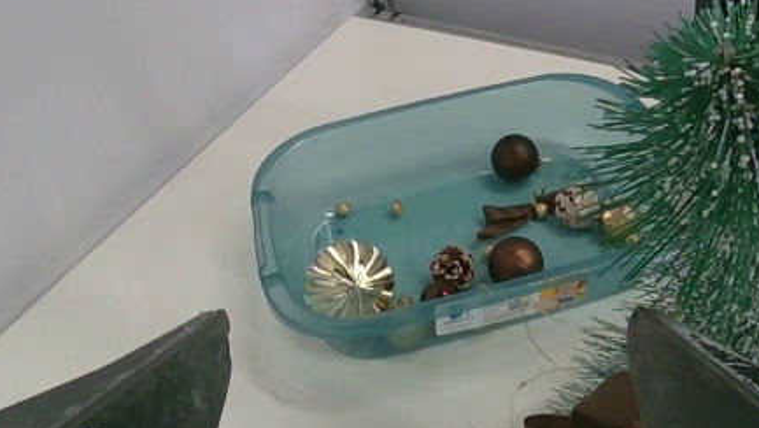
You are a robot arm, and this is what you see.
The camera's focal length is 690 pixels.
If the camera had to dodge the dark ball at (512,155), which way should it dodge, right or left? Left
With sorted(objs, key=lambda o: o.x), would the dark ball appear after or before a detection at the image's centre column? After
